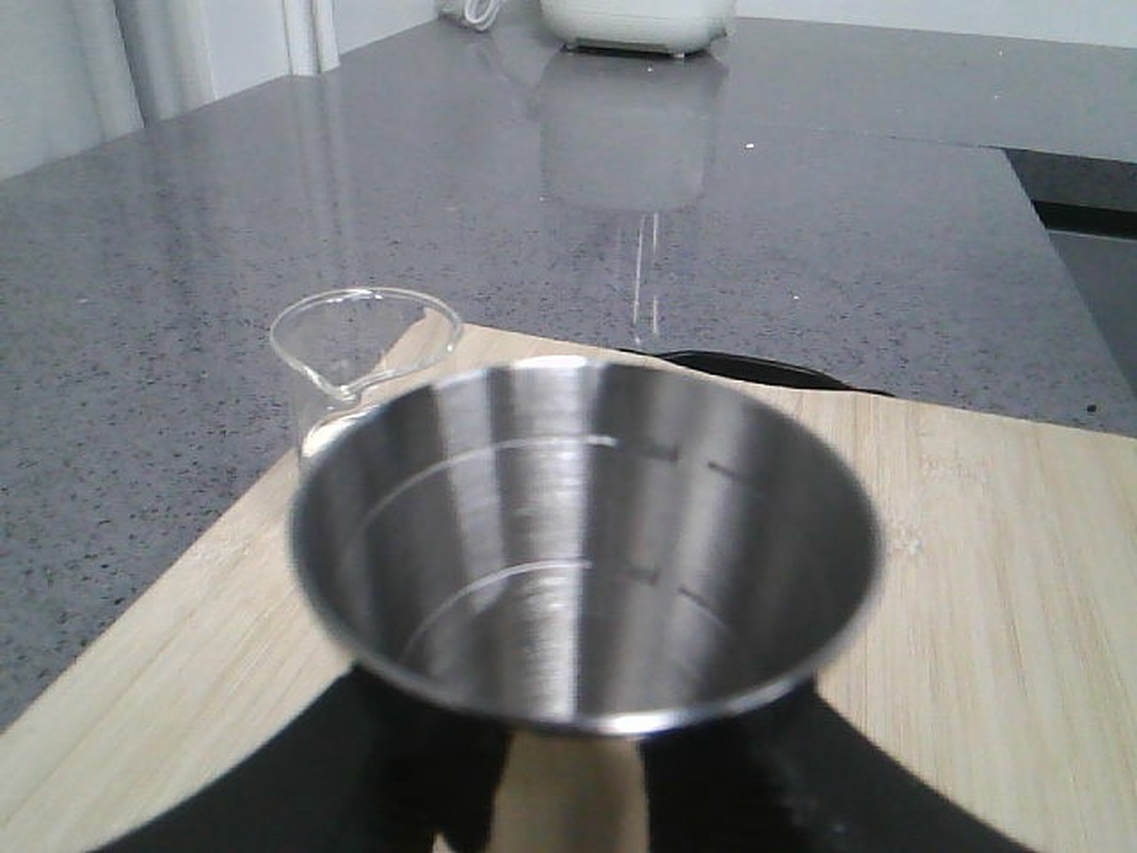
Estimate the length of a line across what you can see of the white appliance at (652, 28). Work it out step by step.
True size ≈ 19.3 cm
Opposite edges: (551, 28), (729, 28)
Size in pixels = 729 − 551 = 178 px
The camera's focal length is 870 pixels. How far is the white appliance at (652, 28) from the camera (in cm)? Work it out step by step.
Distance from the camera = focal length × true size / size in pixels = 870 × 19.3 / 178 = 94.3 cm
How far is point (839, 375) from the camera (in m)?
0.382
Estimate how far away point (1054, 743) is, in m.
0.202
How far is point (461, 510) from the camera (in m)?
0.123
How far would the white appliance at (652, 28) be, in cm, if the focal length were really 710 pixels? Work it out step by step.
Distance from the camera = focal length × true size / size in pixels = 710 × 19.3 / 178 = 77.0 cm
